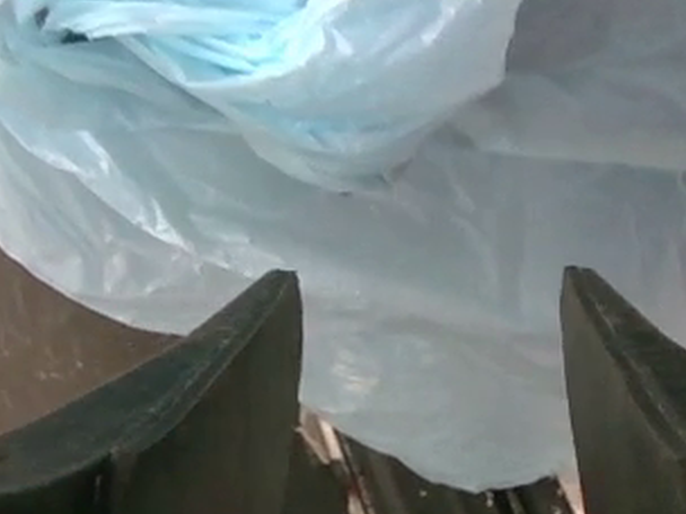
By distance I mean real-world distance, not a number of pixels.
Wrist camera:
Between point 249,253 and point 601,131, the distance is 8.8 centimetres.
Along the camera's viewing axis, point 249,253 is 19.7 centimetres out.
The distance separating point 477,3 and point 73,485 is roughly 10.3 centimetres.
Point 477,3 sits 14.2 centimetres from the camera.
